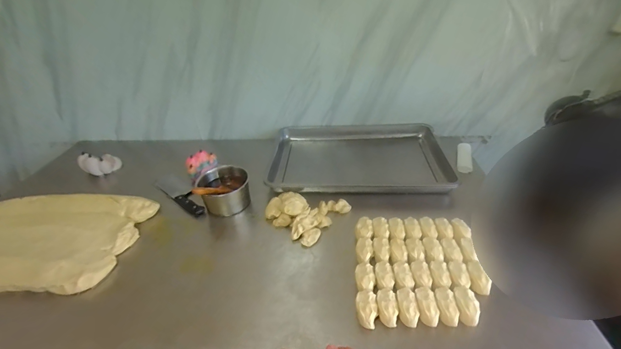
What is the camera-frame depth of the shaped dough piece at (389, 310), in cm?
62.0
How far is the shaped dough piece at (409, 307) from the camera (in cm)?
61.2
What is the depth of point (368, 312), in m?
0.60
